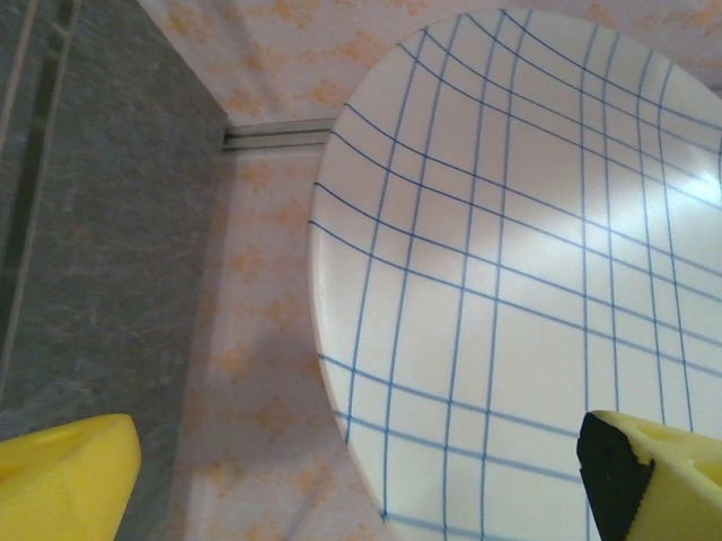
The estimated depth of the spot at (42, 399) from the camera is 35.3 cm.
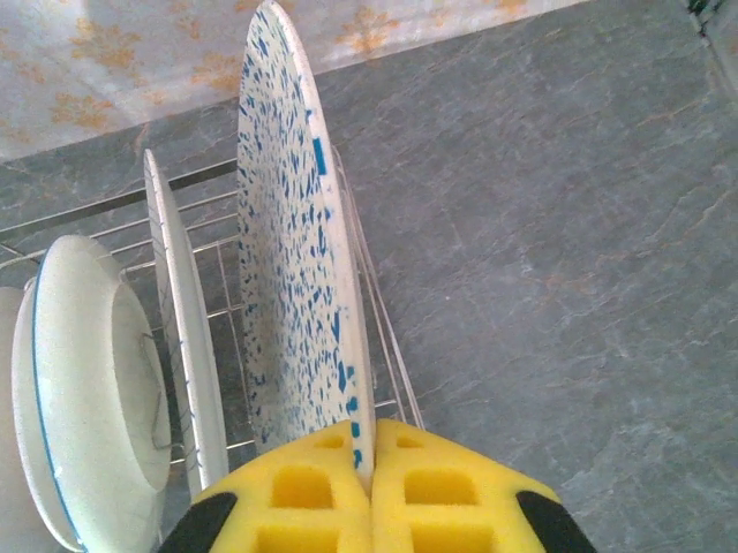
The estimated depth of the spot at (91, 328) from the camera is 22.8 cm.
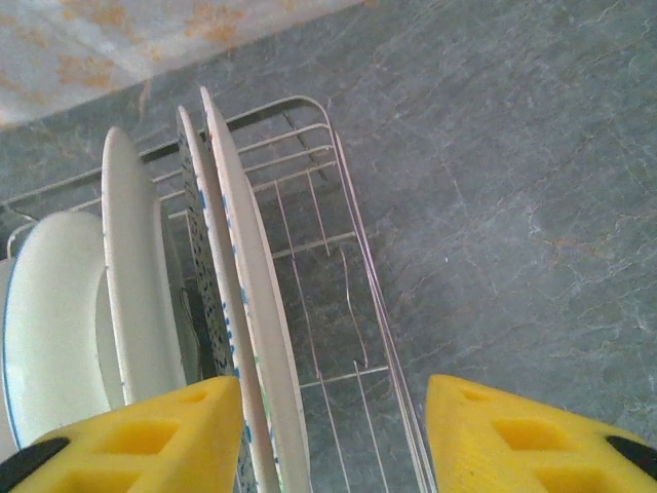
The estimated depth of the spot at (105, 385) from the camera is 20.6 cm.
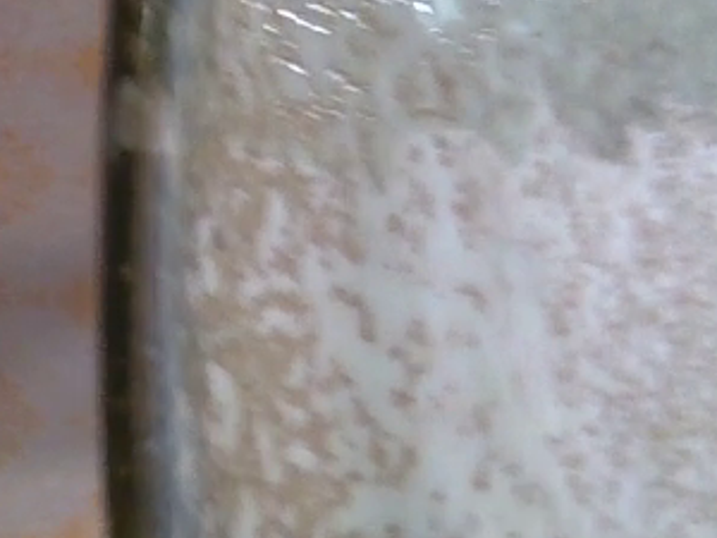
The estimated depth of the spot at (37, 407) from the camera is 53.1 cm.
